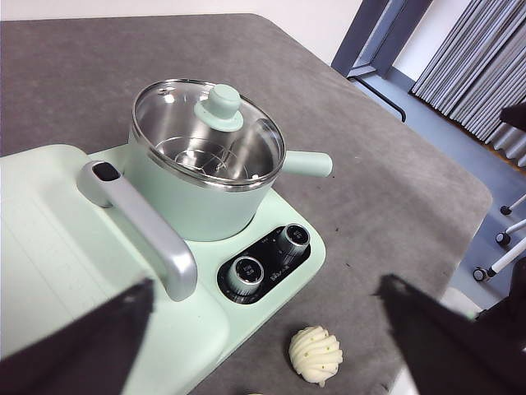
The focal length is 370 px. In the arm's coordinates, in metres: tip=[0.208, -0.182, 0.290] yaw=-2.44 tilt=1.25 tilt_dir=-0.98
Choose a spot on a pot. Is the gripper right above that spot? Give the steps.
Pot: pixel (205, 177)
Spot straight below the gripper: below the picture
Gap right in the picture ~ -0.023 m
Gap up in the picture ~ 0.185 m
Picture right, in the arm's axes = (cos(yaw), sin(yaw)) = (cos(-2.44), sin(-2.44)) = (-0.764, -0.645)
Picture up, in the arm's axes = (-sin(yaw), cos(yaw)) = (0.645, -0.764)
Move = gap right * picture right + gap up * picture up = -0.023 * (-0.764, -0.645) + 0.185 * (0.645, -0.764) = (0.137, -0.127) m
Goal = tip + move = (0.208, -0.182) + (0.137, -0.127) = (0.345, -0.309) m
Distance to move = sqrt(0.137**2 + (-0.127)**2) = 0.187 m
Lined up (within 0.02 m)? 0.187 >= 0.02, so no
